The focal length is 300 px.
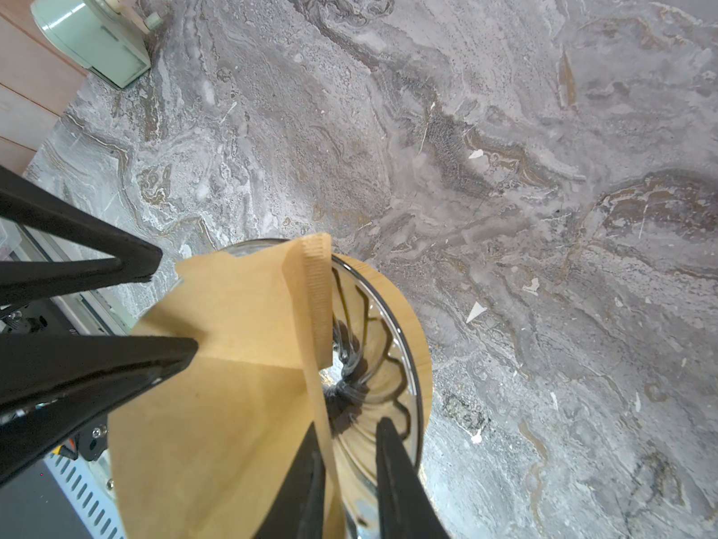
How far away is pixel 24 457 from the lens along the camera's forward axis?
83 mm

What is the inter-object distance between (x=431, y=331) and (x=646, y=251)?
175mm

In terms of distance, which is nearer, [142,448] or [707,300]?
[142,448]

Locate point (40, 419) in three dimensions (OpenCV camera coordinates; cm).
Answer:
(-9.5, 4.2, 8.8)

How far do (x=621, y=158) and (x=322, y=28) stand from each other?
312 millimetres

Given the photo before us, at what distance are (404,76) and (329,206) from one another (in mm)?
144

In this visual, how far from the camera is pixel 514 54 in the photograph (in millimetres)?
279

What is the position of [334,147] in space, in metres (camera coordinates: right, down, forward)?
(-0.026, -0.116, 0.304)

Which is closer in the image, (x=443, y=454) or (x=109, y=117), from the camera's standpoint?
(x=443, y=454)

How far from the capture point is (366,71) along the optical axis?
1.008 feet

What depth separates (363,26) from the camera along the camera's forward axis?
315 mm

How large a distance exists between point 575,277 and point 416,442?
0.714 feet

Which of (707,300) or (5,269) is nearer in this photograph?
(5,269)

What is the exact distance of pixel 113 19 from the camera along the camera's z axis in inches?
12.40

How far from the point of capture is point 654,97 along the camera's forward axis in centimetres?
25.2

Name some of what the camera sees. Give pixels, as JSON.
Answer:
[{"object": "dripper", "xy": [373, 336]}, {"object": "filter", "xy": [230, 373]}]

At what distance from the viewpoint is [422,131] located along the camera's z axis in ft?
0.944

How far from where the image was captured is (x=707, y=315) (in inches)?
8.95
